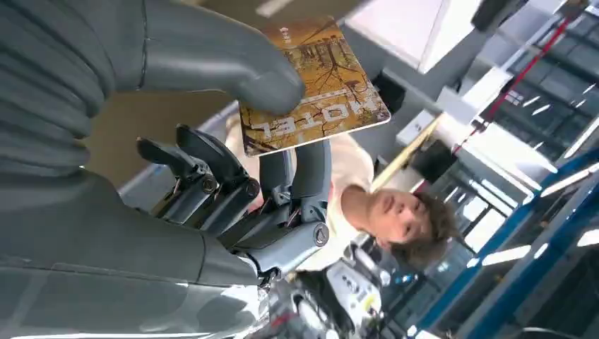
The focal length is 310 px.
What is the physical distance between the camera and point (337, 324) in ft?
6.130

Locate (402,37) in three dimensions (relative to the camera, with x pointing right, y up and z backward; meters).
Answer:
(0.205, 0.269, -0.610)

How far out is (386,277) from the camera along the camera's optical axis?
2.127 metres

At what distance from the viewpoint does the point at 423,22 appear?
547 millimetres

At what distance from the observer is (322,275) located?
2.023 meters

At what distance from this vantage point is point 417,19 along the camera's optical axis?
1.815 ft

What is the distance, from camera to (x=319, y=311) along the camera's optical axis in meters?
1.901

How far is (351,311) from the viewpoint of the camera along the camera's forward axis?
184.5cm

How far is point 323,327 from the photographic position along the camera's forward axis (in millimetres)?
1831

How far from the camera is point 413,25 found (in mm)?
570
